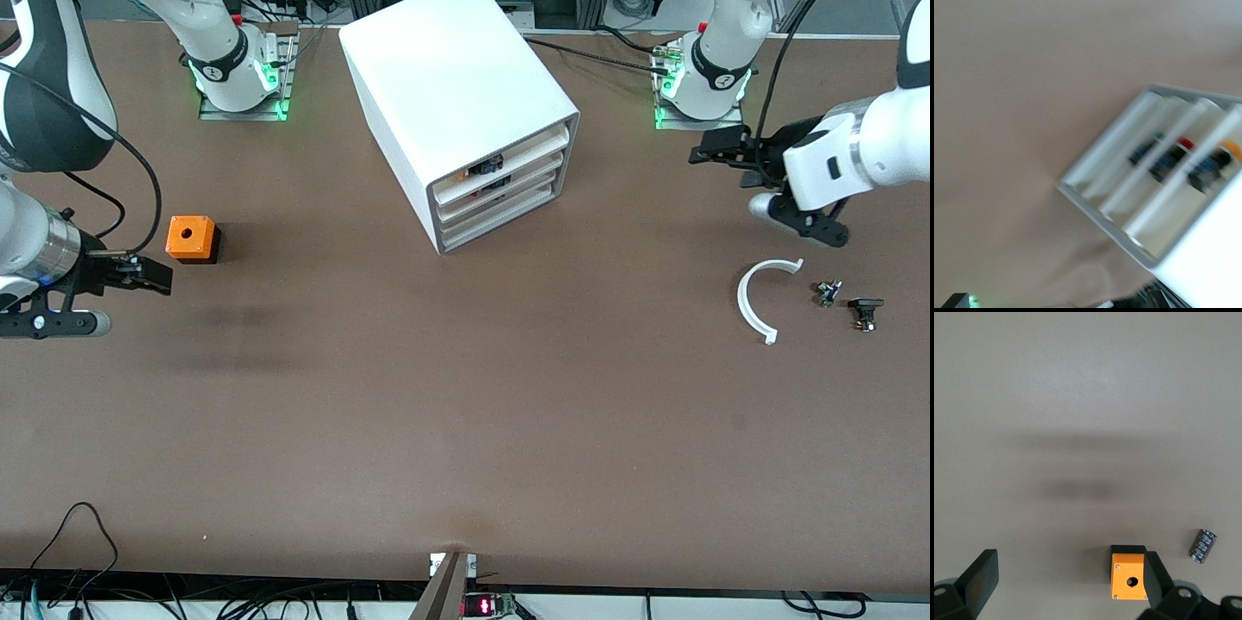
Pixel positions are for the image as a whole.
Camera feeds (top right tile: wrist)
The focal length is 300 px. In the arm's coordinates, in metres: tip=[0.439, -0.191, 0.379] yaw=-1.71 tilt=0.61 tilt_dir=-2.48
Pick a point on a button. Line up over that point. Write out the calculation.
Button: at (1229, 153)
Where the gripper would land: (960, 122)
Gap right in the image ≈ 0.321 m
Gap up in the image ≈ -0.031 m
Image right, in the arm's axes = (cos(yaw), sin(yaw)) = (cos(-1.71), sin(-1.71)) = (-0.139, -0.990)
Image up, in the arm's axes = (-sin(yaw), cos(yaw)) = (0.990, -0.139)
Move = gap right × image right + gap up × image up = 0.321 × (-0.139, -0.990) + (-0.031) × (0.990, -0.139) = (-0.075, -0.313) m
Goal = tip + move = (0.439, -0.191) + (-0.075, -0.313) = (0.364, -0.504) m
Distance to move = √((-0.075)² + (-0.313)²) = 0.322 m
Lined up before the move (within 0.02 m)? 0.322 ≥ 0.02, so no
